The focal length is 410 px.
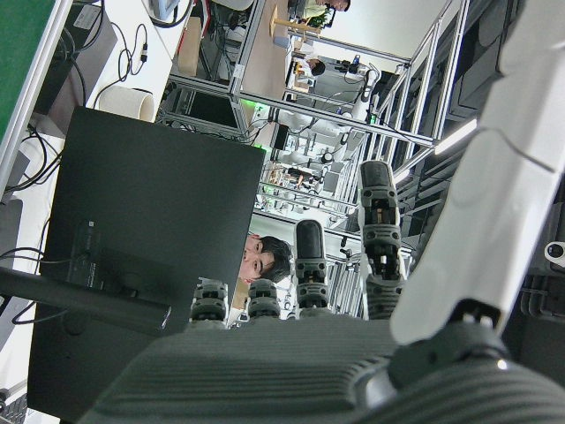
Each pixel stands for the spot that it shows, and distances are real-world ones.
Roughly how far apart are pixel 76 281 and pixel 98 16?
1.457 ft

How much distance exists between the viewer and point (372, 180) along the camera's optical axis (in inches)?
7.62

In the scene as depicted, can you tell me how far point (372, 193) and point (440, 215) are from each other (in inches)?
4.17

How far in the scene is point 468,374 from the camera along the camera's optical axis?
6.8cm

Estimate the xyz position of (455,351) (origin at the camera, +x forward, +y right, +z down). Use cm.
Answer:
(7.2, 3.0, 2.4)

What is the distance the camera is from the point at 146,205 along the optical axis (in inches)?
25.14

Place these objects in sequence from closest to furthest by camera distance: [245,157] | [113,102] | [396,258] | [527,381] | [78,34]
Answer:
[527,381] < [396,258] < [245,157] < [78,34] < [113,102]

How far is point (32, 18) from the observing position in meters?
0.266

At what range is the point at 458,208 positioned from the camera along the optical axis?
8.1 centimetres

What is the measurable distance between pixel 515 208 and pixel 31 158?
2.636 ft

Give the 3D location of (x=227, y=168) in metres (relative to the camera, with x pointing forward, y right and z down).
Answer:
(0.621, -0.086, -0.070)

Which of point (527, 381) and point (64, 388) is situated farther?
point (64, 388)

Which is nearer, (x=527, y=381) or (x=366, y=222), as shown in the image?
(x=527, y=381)

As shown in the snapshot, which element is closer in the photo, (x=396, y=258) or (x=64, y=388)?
(x=396, y=258)

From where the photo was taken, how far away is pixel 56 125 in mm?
663

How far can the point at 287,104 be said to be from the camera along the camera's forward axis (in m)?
2.322

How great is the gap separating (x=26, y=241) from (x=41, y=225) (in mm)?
46

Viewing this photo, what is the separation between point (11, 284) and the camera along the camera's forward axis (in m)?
0.571

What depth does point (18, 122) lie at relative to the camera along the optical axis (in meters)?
0.278

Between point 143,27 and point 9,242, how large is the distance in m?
0.614

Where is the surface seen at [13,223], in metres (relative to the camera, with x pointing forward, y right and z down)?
(0.685, -0.454, 0.014)

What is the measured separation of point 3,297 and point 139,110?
474 millimetres

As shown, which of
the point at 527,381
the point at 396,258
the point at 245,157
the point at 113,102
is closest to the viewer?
the point at 527,381
